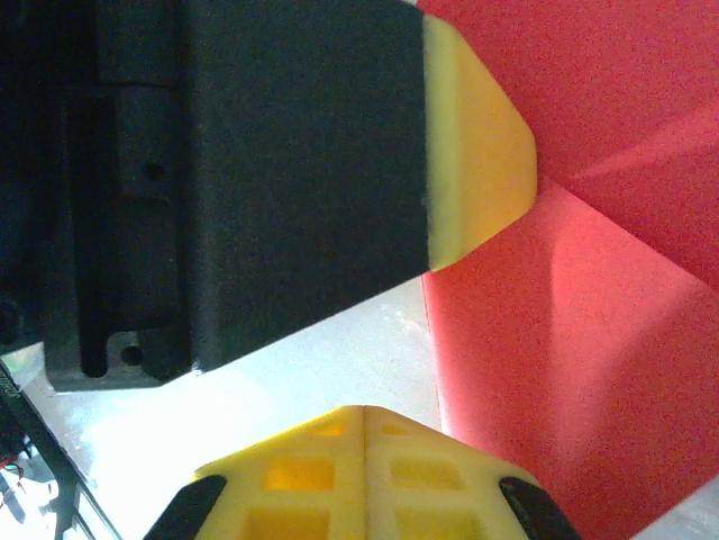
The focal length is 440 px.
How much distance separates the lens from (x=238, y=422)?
167 mm

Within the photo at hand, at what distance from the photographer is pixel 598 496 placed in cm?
9.5

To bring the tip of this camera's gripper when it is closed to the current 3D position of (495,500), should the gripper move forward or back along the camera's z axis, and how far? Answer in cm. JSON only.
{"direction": "back", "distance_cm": 3.5}

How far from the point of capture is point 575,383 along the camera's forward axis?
0.094 m

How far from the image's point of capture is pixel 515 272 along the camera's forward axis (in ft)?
0.321

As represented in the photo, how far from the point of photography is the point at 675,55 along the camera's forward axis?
0.249ft

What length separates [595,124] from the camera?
0.084 metres

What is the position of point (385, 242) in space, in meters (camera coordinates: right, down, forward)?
(0.004, -0.004, 0.061)

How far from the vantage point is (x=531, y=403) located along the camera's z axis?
10.0 centimetres

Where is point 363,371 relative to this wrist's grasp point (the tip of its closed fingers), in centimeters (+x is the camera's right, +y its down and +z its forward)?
(0.0, -0.4, 3.4)

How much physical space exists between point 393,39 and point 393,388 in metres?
0.090

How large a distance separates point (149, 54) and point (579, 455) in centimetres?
11.0

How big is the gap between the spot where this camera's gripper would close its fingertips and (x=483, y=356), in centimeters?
3.3

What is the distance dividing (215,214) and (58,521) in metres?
0.333

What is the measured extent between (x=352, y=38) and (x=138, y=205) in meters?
0.037

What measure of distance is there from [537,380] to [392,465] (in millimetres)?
46

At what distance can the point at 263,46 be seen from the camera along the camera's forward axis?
0.055m

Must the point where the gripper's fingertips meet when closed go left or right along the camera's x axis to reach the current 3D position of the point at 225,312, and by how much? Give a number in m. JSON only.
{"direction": "left", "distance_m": 0.018}

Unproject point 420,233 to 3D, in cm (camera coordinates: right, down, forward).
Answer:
(0.9, -0.5, 6.2)

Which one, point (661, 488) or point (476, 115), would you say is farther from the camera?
point (661, 488)

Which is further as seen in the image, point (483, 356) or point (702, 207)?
point (483, 356)

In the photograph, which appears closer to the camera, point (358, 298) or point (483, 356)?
point (358, 298)

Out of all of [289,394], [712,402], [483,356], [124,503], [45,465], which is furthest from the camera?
[45,465]

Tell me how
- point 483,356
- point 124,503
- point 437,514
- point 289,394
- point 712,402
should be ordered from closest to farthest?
point 437,514 < point 712,402 < point 483,356 < point 289,394 < point 124,503

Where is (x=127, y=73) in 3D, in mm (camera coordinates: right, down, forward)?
(-30, -26, 57)

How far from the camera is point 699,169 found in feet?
0.251
